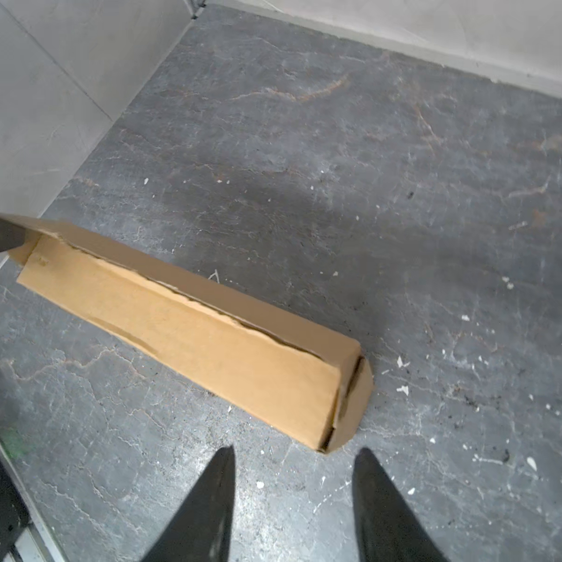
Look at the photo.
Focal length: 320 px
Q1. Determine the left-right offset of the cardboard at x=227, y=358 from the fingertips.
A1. 36mm left

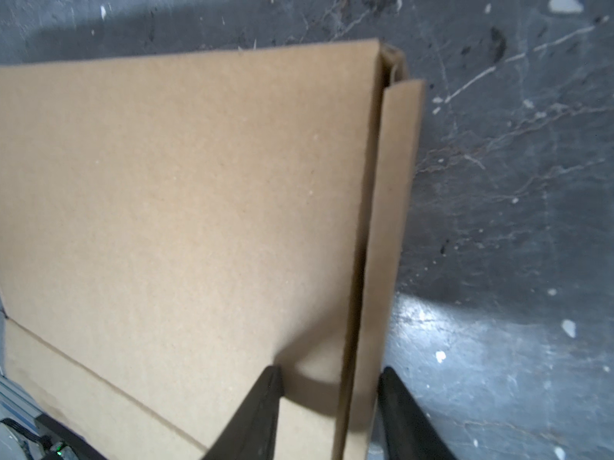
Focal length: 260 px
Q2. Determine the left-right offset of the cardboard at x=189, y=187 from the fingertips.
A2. 48mm left

